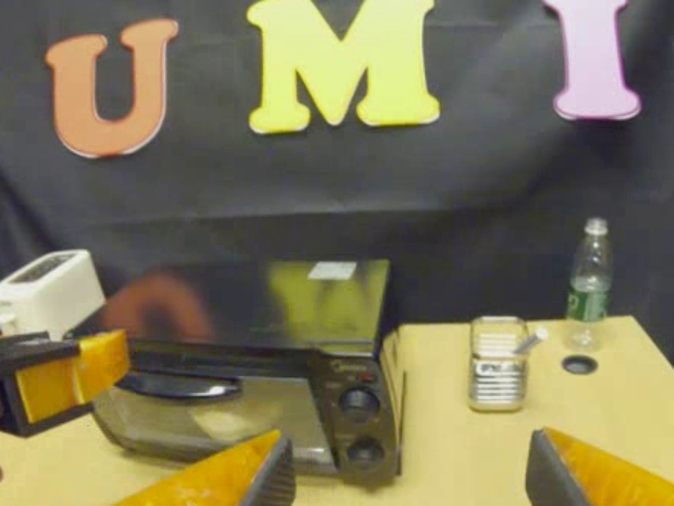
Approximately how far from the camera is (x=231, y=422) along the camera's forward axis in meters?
0.49

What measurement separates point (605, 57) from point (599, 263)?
0.46 metres

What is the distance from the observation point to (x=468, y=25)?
785mm

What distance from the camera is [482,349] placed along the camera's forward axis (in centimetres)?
59.7

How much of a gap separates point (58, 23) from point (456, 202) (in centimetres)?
93.3

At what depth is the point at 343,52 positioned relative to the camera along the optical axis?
32.97 inches

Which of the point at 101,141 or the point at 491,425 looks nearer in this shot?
the point at 491,425

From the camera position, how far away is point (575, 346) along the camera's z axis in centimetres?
65.4

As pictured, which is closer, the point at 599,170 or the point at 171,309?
the point at 171,309

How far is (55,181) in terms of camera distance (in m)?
0.89

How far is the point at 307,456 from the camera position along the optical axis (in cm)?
47.0

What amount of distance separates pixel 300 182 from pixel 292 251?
0.487 feet

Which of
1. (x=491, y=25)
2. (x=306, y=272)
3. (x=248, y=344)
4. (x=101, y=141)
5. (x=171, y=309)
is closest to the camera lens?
(x=248, y=344)

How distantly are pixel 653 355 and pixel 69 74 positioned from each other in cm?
119.8

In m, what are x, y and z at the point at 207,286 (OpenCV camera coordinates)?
(-0.155, 0.045, 0.569)

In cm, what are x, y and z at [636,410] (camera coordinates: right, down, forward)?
(35.9, 22.3, 49.0)

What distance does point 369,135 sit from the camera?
34.14 inches

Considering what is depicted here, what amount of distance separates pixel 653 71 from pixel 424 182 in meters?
0.52

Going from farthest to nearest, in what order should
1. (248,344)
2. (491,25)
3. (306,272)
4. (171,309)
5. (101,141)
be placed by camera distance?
1. (101,141)
2. (491,25)
3. (306,272)
4. (171,309)
5. (248,344)

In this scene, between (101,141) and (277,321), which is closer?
(277,321)

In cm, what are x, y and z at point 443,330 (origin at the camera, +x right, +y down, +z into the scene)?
(16.8, 14.2, 76.0)

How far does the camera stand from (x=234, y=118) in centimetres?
88.7

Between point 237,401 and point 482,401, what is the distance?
11.60 inches
